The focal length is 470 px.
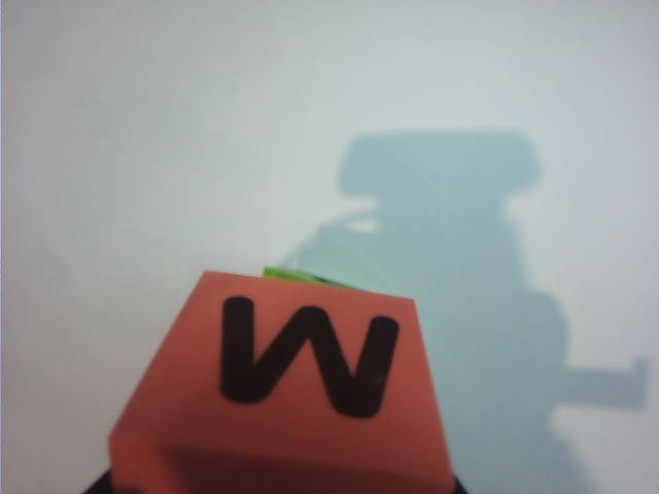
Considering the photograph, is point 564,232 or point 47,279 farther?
point 47,279

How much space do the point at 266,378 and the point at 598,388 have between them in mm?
172

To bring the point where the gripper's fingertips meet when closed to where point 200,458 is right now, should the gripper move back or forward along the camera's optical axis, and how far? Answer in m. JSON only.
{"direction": "back", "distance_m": 0.025}

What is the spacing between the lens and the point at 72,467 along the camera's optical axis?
0.776ft

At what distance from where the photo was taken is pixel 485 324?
0.21 meters

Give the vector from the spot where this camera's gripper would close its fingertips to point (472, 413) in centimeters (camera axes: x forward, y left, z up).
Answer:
(10.9, -6.8, -3.6)

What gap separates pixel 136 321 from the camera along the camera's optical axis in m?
0.24

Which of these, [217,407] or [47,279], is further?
[47,279]

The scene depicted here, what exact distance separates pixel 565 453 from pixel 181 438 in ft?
0.60

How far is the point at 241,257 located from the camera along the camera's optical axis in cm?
23.0

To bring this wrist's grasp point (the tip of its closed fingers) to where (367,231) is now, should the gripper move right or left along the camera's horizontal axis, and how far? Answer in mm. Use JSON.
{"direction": "right", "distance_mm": 24}

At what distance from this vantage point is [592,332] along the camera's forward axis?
0.20 meters

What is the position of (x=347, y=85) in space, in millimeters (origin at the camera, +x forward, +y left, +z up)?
(227, -6, 77)

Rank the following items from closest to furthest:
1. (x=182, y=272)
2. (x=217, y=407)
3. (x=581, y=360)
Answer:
(x=217, y=407)
(x=581, y=360)
(x=182, y=272)

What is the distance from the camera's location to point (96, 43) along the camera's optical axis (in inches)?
9.99

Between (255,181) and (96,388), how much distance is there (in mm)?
132

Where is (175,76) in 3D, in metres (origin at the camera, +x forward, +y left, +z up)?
(0.244, 0.083, 0.088)

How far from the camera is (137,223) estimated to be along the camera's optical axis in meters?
0.24

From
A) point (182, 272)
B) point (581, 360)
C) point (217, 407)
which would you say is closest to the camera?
point (217, 407)

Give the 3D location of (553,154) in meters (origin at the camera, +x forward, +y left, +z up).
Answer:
(0.208, -0.096, 0.040)

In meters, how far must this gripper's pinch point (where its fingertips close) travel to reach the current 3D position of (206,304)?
0.03

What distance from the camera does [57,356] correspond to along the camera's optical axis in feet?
0.80

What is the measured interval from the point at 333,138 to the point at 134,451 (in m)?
0.17

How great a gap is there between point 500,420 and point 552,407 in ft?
0.07

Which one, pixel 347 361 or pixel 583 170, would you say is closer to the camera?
pixel 347 361

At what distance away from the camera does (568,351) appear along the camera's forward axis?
0.20 m

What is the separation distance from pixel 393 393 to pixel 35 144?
10.15 inches
